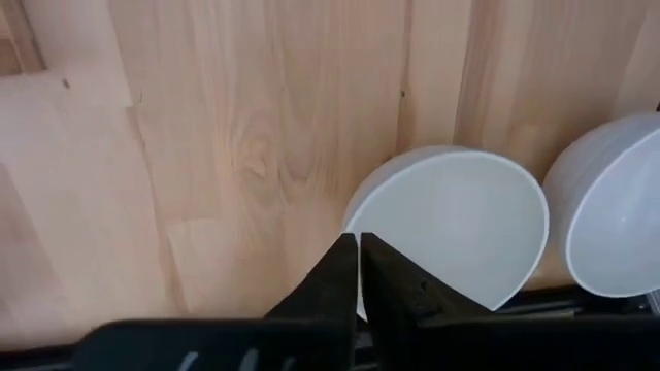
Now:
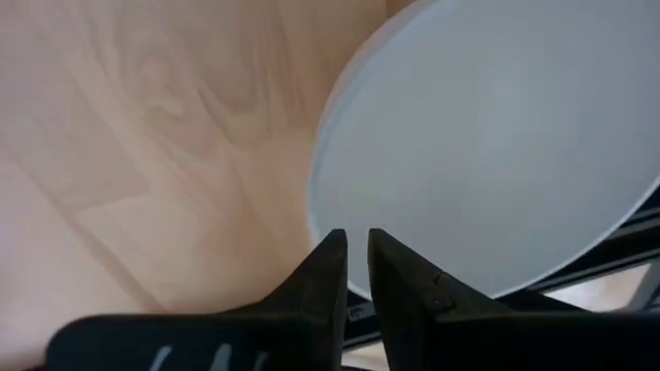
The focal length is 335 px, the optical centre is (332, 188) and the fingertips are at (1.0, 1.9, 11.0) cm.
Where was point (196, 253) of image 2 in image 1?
[232, 275]
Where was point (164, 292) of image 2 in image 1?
[197, 302]
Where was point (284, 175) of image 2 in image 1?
[311, 228]
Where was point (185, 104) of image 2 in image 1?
[267, 170]
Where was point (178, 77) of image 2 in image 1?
[271, 154]
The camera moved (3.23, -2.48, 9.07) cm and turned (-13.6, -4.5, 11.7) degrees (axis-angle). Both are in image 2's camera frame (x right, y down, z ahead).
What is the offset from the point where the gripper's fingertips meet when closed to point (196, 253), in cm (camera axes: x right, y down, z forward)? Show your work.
In image 1: (232, 275)
Lens distortion: small
Corrected for the turn = (232, 275) rotated by (13.6, 4.5, -11.7) degrees = (274, 208)
Shift in x = 274 - 196 = 78 px
Pixels from centre = 274 - 332 = -58 px
Depth = (focal length · move right - pixels from centre · move ahead) / shift = (335 · 3.23 - (-58) · 9.07) / 78 = (1082.05 - (-526.06)) / 78 = 1608.11 / 78 = 20.6 cm
Right of the camera = (x - centre x) · depth / focal length = (196 - 332) · 20.6 / 335 = -8.4 cm
Down from the camera = (y - centre y) · depth / focal length = (253 - 188) · 20.6 / 335 = 4.0 cm
Offset = (right, down, depth) - fingertips = (-8.4, 4.0, 20.6) - (1.0, 1.9, 11.0) = (-9.4, 2.1, 9.6) cm
Would closing now pinch that exact spot? no
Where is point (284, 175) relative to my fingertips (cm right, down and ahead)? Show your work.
In image 1: (311, 228)
Lens distortion: small
Corrected for the turn = (311, 228) rotated by (13.6, 4.5, -11.7) degrees = (338, 149)
Shift in x = 338 - 284 = 54 px
Pixels from centre = 338 - 332 = 6 px
Depth = (focal length · move right - pixels from centre · move ahead) / shift = (335 · 3.23 - 6 · 9.07) / 54 = (1082.05 - 54.42) / 54 = 1027.63 / 54 = 19.0 cm
Right of the camera = (x - centre x) · depth / focal length = (284 - 332) · 19.0 / 335 = -2.7 cm
Down from the camera = (y - centre y) · depth / focal length = (175 - 188) · 19.0 / 335 = -0.7 cm
Offset = (right, down, depth) - fingertips = (-2.7, -0.7, 19.0) - (1.0, 1.9, 11.0) = (-3.7, -2.6, 8.0) cm
Would closing now pinch that exact spot? no
